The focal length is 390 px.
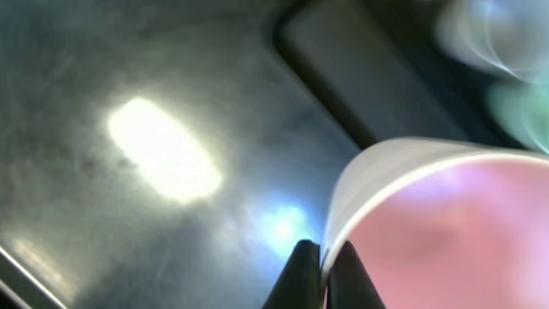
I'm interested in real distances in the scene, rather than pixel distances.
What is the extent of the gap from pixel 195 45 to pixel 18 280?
9.94 inches

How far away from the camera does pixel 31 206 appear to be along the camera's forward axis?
13.37 inches

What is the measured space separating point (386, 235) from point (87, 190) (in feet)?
0.89

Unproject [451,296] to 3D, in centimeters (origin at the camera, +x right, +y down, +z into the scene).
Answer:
(6.4, 5.1, 13.6)

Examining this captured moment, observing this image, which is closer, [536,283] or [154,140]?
[536,283]

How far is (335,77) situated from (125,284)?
25.1 centimetres

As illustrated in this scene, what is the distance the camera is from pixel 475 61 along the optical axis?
0.30 m

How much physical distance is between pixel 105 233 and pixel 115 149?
7.3cm

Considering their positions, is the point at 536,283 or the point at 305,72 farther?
the point at 305,72

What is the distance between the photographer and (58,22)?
0.32m

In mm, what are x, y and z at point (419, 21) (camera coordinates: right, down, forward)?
(117, -107, 302)

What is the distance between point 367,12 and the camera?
304mm

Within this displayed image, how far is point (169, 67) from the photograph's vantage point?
31.8 cm

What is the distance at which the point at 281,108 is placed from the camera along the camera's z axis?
1.044 ft

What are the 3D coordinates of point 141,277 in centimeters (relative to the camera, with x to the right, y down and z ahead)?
(-11.4, 10.5, 34.5)

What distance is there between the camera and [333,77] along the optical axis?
0.31m

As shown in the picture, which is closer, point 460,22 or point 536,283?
point 536,283

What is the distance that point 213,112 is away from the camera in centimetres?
32.2

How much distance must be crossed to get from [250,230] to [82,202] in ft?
0.47

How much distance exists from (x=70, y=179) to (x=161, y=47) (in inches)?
5.27

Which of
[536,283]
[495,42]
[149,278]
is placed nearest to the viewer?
[536,283]

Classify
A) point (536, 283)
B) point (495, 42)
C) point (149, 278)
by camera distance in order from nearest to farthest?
point (536, 283) < point (495, 42) < point (149, 278)

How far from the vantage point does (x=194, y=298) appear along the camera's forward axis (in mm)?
346
